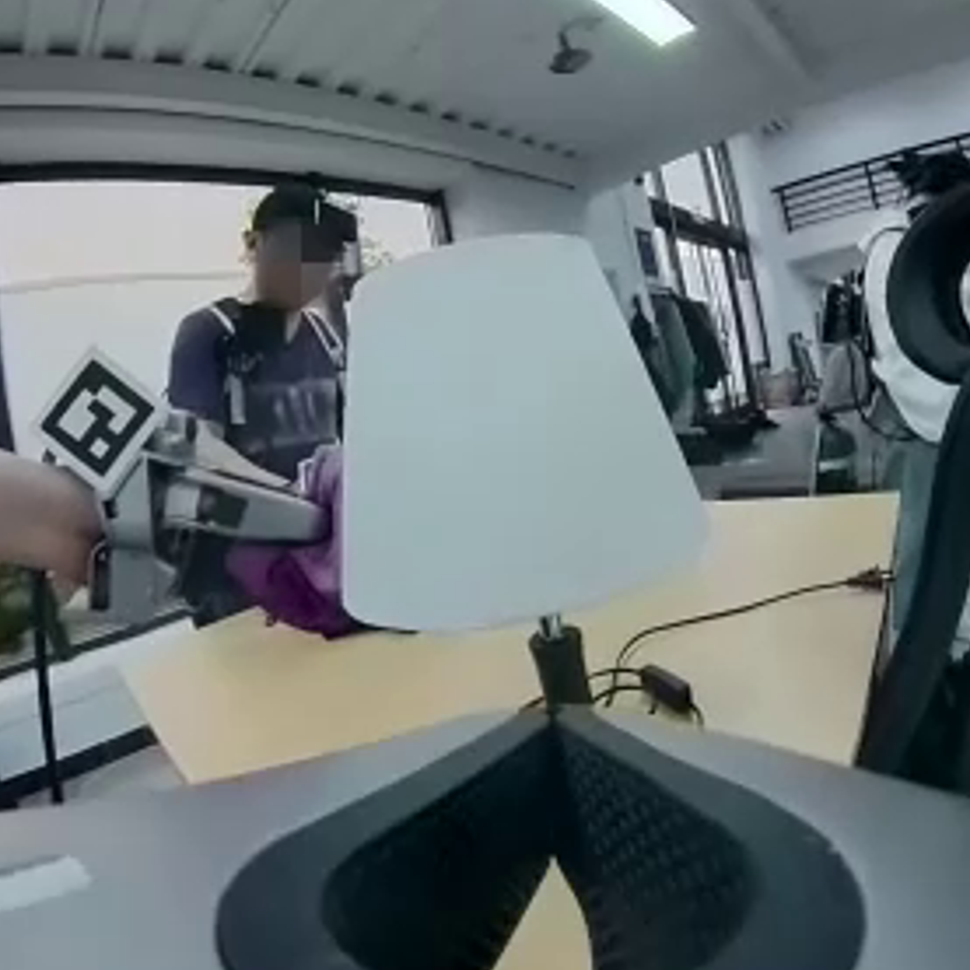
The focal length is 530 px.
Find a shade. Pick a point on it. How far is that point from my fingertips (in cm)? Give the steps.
Where the fingertips would meet: pixel (519, 695), depth ≈ 10.7 cm
Shade: pixel (509, 432), depth ≈ 22.1 cm
Ahead = object depth − fingertip depth = 22.1 − 10.7 = 11.4 cm
Right of the fingertips ≈ -1.1 cm
Down from the fingertips ≈ -5.9 cm
Straight-line distance = √(ahead² + right² + down²) = √(11.4² + (-1.1)² + (-5.9)²) = 12.9 cm
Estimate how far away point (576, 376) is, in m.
0.234
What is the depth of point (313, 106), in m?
2.320
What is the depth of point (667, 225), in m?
4.642
